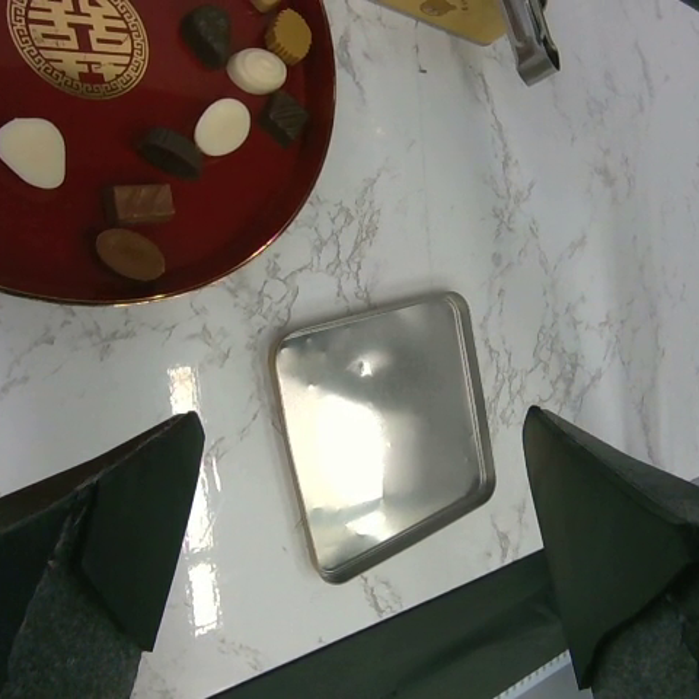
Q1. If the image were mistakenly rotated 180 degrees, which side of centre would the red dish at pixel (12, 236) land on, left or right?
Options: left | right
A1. right

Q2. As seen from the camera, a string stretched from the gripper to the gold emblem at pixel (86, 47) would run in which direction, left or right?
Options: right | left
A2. left

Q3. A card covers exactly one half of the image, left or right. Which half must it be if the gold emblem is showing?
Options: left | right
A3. right

